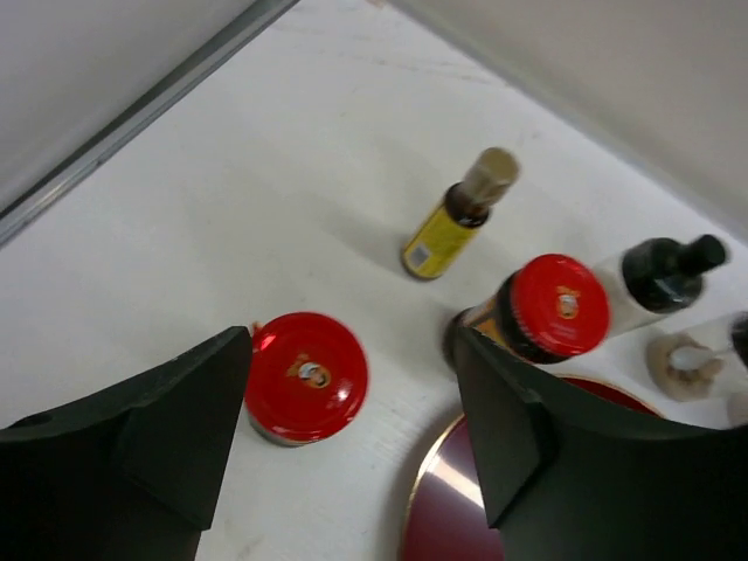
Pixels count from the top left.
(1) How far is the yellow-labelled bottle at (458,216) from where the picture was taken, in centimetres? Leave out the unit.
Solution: 32
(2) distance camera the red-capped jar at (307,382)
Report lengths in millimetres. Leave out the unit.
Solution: 227
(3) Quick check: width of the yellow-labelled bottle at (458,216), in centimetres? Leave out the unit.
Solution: 3
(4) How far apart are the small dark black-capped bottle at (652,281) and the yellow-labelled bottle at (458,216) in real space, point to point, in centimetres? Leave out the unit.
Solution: 15
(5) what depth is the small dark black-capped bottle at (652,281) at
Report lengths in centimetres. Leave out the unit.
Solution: 33
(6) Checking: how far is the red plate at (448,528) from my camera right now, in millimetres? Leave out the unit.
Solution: 341
